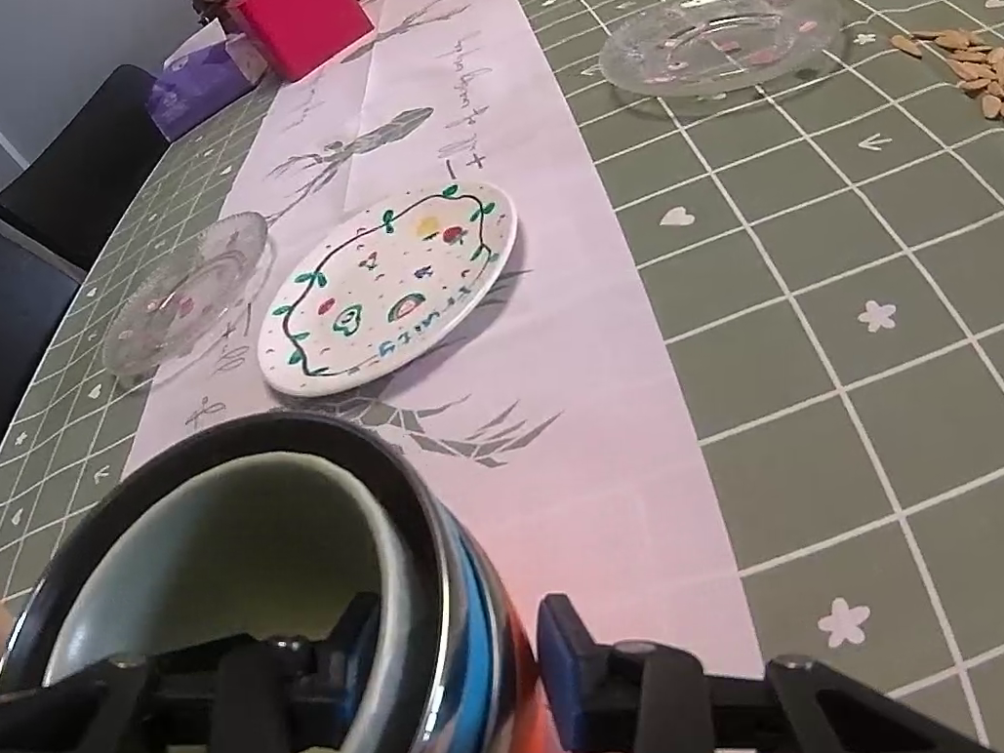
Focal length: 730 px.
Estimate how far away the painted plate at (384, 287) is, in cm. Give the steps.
Actual span ≈ 14.6 cm
Edges: (272, 386), (496, 188)
Span in the image = √((496 - 272)² + (386 - 188)²) = 299 px
Distance from the camera = focal length · actual span / span in the image = 730 · 14.6 / 299 = 35.6 cm
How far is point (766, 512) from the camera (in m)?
0.19
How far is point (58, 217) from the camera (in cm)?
72.8
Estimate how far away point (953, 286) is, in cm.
20.2
